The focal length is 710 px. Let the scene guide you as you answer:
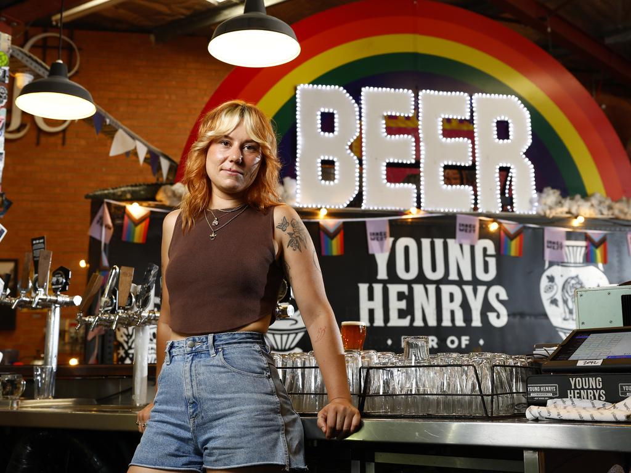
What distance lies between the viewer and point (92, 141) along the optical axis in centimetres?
913

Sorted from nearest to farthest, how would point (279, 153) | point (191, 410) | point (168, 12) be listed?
point (191, 410)
point (279, 153)
point (168, 12)

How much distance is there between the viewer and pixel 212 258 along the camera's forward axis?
1748 mm

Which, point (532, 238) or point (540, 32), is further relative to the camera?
point (540, 32)

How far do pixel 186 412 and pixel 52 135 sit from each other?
8.24 m

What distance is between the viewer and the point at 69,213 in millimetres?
8984

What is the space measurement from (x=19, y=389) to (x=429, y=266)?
4.02m

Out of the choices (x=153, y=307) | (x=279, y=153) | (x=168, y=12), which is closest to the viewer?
(x=153, y=307)

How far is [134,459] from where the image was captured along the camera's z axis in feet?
5.53

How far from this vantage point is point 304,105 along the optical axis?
6.10 metres

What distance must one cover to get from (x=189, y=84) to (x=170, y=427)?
8254mm

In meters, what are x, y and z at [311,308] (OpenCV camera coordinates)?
(-0.01, 0.18, 1.78)

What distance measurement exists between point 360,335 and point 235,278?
703 millimetres

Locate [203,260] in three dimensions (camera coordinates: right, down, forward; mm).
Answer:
(-276, 59, 1755)

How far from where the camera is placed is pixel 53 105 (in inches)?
190

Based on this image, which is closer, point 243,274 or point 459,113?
point 243,274

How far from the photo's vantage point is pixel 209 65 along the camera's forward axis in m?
9.52

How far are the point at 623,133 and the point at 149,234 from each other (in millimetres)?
6682

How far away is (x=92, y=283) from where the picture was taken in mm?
2883

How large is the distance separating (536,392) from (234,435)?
2.31 feet

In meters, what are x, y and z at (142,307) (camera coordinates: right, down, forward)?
(-0.69, 0.28, 2.82)

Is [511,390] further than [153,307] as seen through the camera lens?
No

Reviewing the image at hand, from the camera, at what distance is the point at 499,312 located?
6.19 meters
